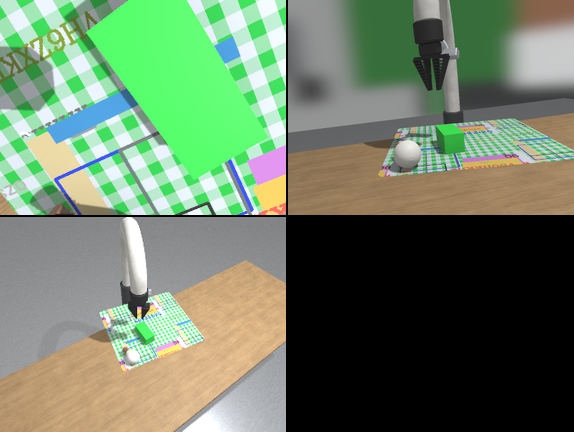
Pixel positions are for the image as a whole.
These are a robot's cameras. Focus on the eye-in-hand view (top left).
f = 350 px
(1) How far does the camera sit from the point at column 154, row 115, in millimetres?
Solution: The camera is 191 mm from the point at column 154, row 115.
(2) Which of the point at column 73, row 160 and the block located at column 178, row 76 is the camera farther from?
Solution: The point at column 73, row 160 is the more distant one.
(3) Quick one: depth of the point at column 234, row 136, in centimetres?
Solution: That's 19.3 cm.
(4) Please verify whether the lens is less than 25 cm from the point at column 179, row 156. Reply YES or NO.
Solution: YES
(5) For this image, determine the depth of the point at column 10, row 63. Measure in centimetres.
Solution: I'd say 23.6 cm.
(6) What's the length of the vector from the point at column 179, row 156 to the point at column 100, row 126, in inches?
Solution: Estimated: 2.9 in.
